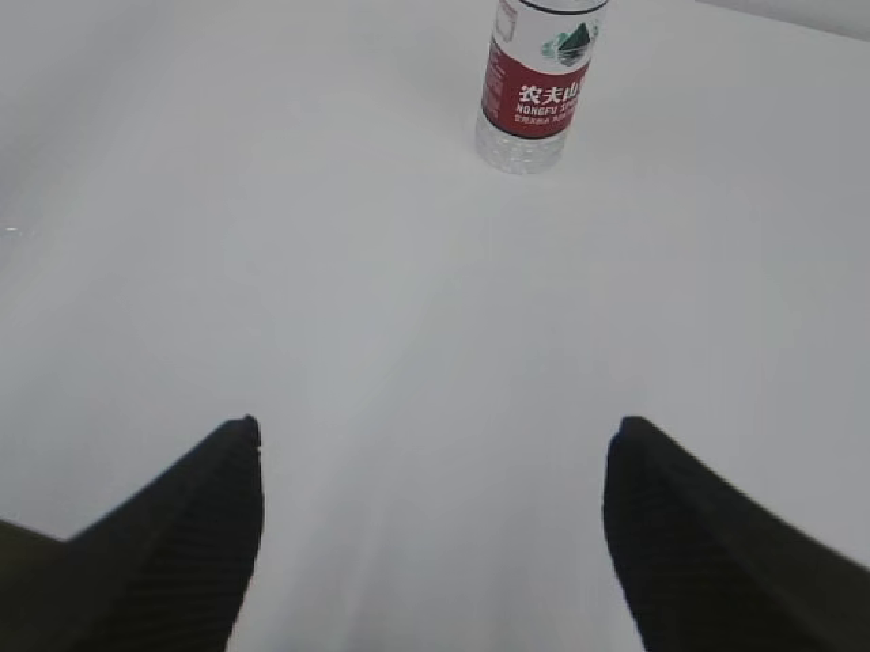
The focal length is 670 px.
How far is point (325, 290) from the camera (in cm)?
39.6
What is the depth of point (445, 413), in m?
0.358
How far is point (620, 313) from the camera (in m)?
0.404
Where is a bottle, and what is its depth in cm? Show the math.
Location: (538, 86)
Endpoints: (484, 73), (580, 90)
Span in the image = √((580 − 484)² + (90 − 73)²) = 97 px
Physical span ≈ 6.1 cm
Depth = focal length × physical span ÷ span in the image = 670 × 6.1 ÷ 97 = 42.1 cm
